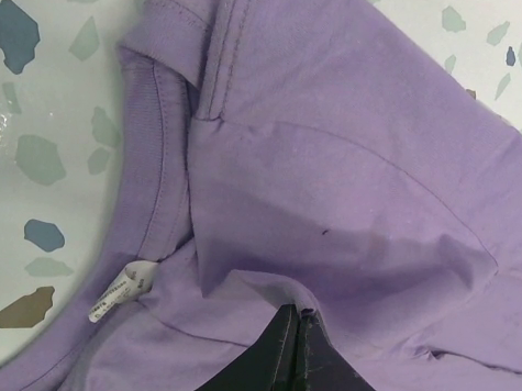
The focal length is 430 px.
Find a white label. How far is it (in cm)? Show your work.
Location: (134, 281)
Opposite edges: (97, 302), (156, 266)
Span in the image = sqrt((156 - 97)^2 + (302 - 266)^2) = 69 px
True span: about 2.9 cm
Depth = focal length * true span / span in the image = 430 * 2.9 / 69 = 18.1 cm
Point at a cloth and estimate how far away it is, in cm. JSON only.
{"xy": [310, 166], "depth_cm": 20.5}
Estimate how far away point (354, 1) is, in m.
0.18
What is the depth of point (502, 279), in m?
0.33
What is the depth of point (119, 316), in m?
0.19
